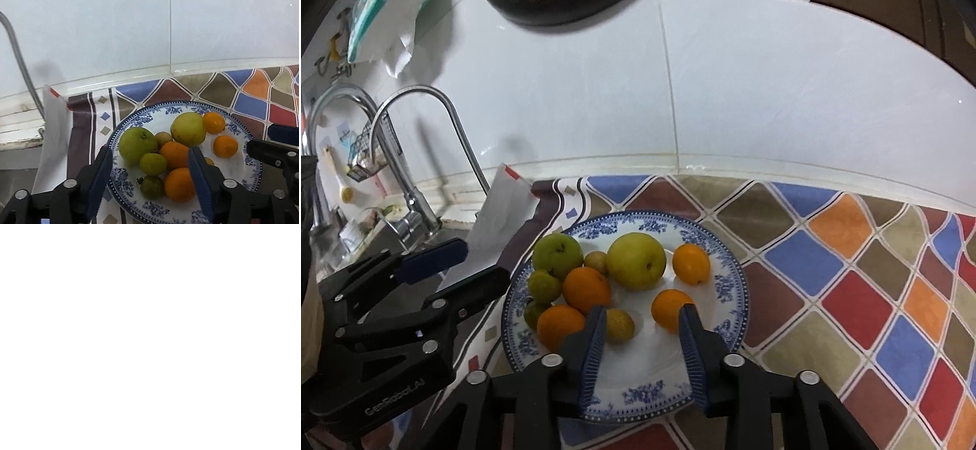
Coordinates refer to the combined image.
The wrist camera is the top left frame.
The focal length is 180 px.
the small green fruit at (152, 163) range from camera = 18.0 cm
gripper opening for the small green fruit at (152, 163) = 3.0 cm
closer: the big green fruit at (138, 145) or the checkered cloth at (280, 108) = The big green fruit
